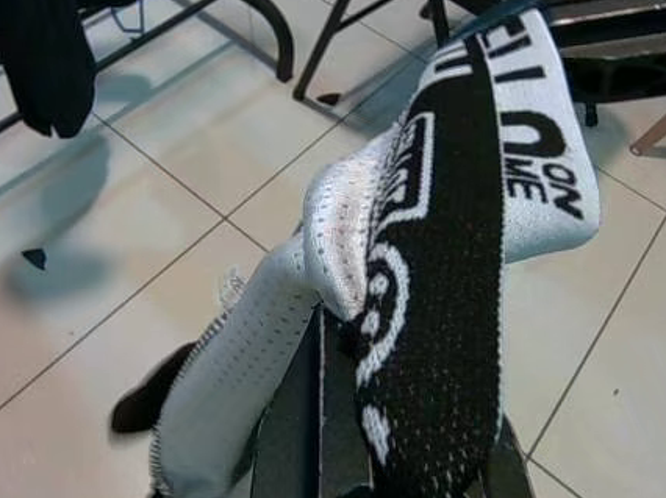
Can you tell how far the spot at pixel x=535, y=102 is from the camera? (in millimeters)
121 mm or so.

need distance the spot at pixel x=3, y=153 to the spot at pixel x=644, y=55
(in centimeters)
Looks like 101 cm.

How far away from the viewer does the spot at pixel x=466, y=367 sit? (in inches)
3 in or so.

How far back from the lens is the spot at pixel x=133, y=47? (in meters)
Maybe 1.05 m.

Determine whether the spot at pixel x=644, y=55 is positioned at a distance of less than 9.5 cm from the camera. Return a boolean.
False

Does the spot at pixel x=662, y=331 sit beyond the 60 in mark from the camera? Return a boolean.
False

